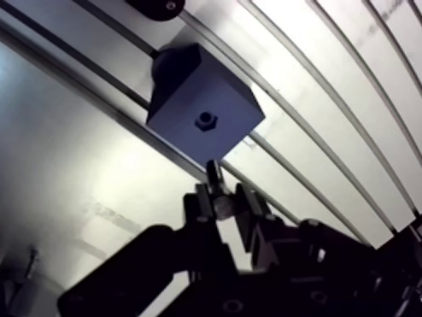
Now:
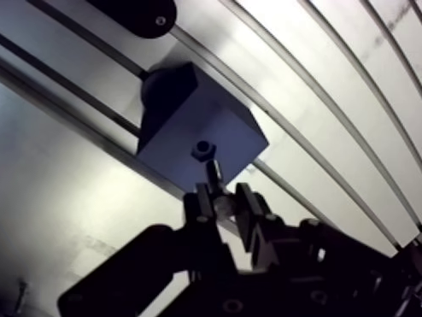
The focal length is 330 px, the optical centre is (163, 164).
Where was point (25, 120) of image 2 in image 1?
[44, 92]
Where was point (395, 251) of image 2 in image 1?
[391, 235]
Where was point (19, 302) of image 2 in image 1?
[29, 269]
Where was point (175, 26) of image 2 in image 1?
[183, 10]
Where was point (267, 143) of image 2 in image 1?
[264, 117]
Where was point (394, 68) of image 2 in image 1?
[388, 56]
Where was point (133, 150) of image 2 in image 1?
[143, 122]
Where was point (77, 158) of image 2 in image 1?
[91, 129]
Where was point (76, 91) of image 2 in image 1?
[92, 68]
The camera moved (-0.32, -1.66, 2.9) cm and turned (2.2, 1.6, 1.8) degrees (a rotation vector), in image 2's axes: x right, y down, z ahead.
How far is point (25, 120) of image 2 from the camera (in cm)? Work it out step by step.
Same point in image 1: (44, 92)
Lens distortion: too large to triangulate
Depth by eye: about 29.8 cm
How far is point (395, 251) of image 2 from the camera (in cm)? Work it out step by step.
Same point in image 1: (391, 235)
Lens distortion: too large to triangulate
Depth by eye: about 42.2 cm
